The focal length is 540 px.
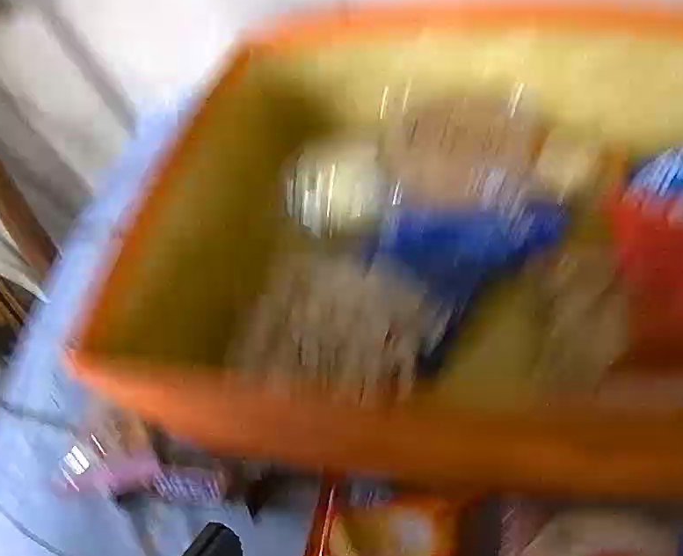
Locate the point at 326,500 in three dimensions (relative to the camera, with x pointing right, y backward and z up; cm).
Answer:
(-0.9, -21.9, -9.4)

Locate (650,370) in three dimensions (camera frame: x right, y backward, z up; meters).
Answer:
(0.125, -0.193, -0.036)

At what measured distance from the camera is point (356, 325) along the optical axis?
256mm

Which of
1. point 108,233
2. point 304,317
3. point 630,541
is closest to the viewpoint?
point 630,541

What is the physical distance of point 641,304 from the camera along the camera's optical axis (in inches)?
8.19

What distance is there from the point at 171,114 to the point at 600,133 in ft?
1.098

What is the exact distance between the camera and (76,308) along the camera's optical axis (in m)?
0.349

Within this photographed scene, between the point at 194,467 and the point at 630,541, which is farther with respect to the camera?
the point at 194,467

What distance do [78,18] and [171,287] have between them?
389mm

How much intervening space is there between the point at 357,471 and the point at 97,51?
50.2 centimetres

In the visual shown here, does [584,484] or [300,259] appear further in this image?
[300,259]

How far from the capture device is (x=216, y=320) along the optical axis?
27.6 centimetres

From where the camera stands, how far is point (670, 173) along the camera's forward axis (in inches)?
9.47

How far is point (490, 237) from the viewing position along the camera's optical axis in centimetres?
25.8

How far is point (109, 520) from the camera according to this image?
0.833 feet

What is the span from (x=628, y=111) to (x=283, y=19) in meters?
0.285

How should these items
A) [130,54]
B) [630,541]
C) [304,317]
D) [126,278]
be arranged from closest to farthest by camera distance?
[630,541], [126,278], [304,317], [130,54]

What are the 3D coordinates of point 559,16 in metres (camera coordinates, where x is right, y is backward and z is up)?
(0.106, -0.250, 0.146)

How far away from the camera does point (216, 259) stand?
27.8 cm

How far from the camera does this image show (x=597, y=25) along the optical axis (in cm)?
24.6

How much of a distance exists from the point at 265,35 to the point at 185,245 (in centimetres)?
13.4

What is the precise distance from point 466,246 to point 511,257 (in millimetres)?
23
